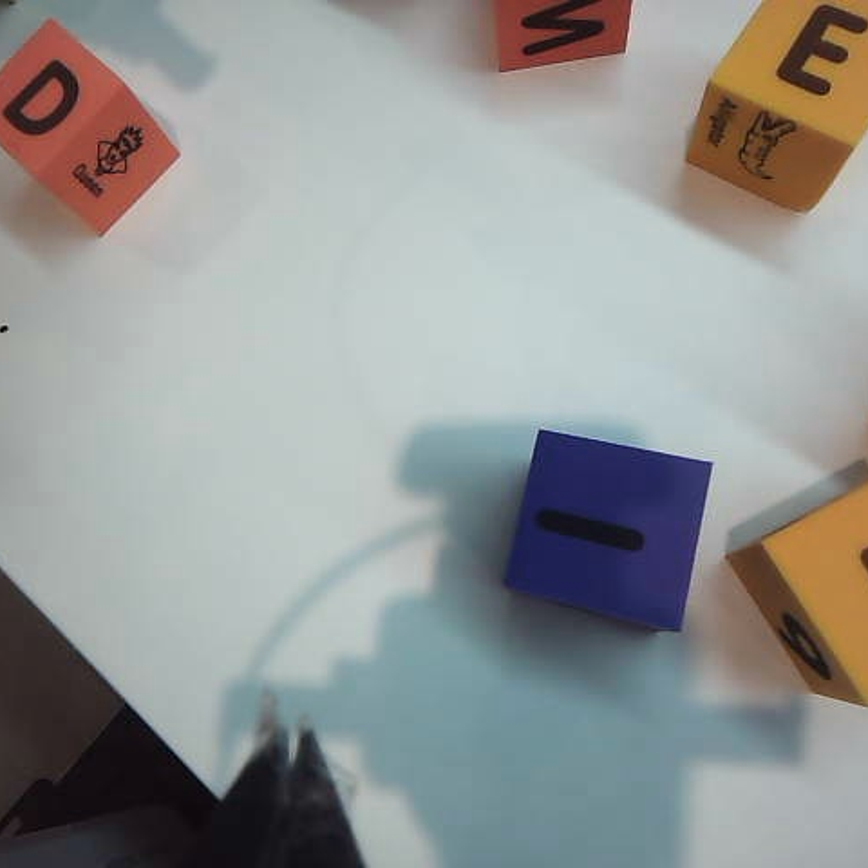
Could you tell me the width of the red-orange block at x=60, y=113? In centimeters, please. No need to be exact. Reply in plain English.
The breadth of the red-orange block at x=60, y=113 is about 5 cm.
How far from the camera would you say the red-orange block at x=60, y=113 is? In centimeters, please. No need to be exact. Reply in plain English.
The red-orange block at x=60, y=113 appears at a camera distance of 32 cm.
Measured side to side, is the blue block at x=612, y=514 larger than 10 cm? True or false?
False.
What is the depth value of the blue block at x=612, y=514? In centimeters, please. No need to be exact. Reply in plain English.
The camera is separated from the blue block at x=612, y=514 by 24 cm.
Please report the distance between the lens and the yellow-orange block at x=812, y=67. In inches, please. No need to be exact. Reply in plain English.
The camera is separated from the yellow-orange block at x=812, y=67 by 10 in.
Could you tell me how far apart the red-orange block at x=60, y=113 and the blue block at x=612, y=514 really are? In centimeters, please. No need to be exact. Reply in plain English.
The 3D distance between the red-orange block at x=60, y=113 and the blue block at x=612, y=514 comes to 25 cm.
